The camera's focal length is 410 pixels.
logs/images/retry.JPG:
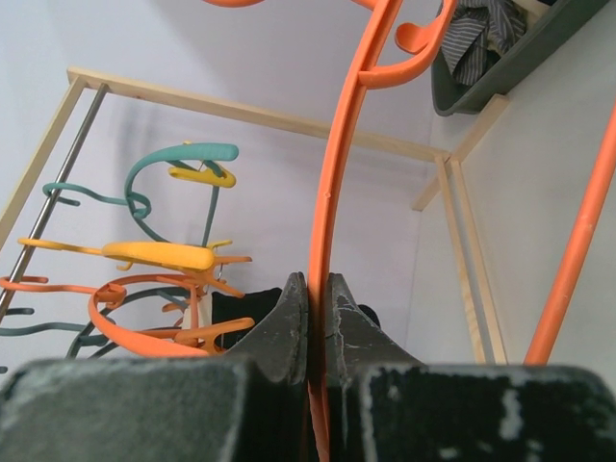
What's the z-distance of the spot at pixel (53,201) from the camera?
49.8 cm

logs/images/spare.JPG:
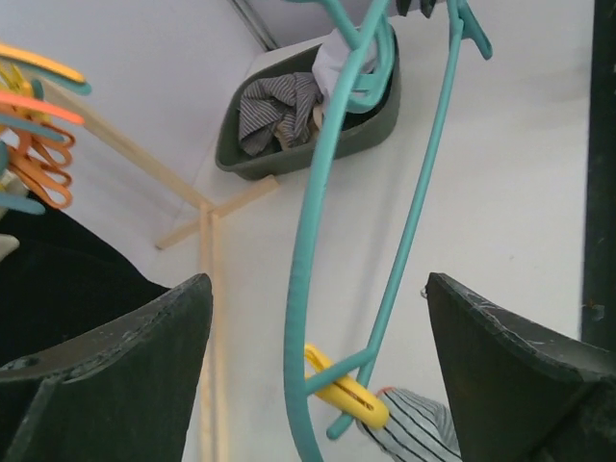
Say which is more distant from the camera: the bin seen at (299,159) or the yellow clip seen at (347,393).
the bin

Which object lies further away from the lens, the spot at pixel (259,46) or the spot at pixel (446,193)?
the spot at pixel (259,46)

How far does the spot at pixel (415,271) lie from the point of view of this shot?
51.1 cm

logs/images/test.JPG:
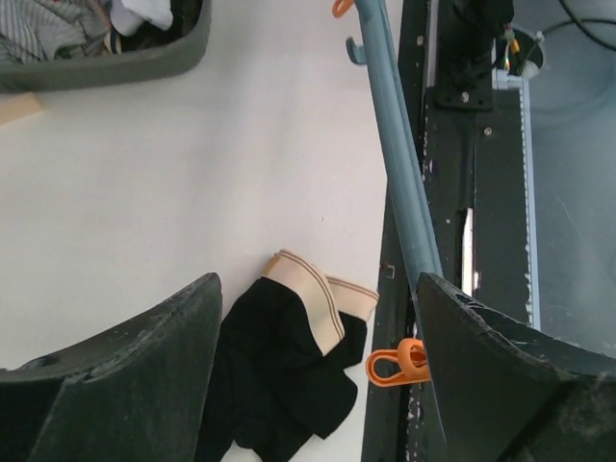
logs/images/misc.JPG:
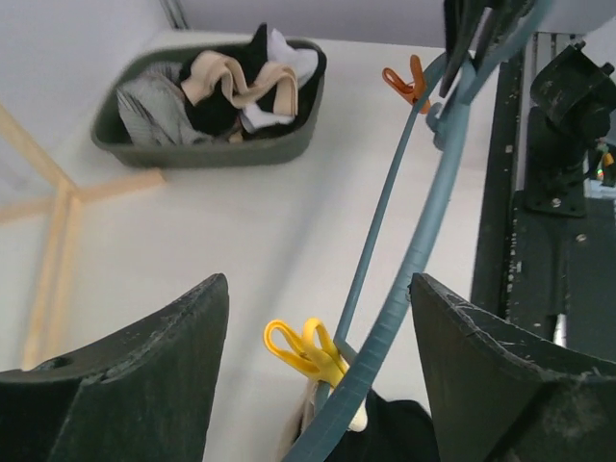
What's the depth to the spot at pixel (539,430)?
6.0 cm

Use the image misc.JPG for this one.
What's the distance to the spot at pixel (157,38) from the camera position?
90.3 cm

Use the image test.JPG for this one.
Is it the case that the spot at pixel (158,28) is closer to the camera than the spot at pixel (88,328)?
no

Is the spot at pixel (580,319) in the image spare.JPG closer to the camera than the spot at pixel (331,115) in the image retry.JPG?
yes

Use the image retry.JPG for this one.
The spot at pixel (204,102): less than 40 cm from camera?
no

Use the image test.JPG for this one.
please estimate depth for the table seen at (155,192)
50.0 cm

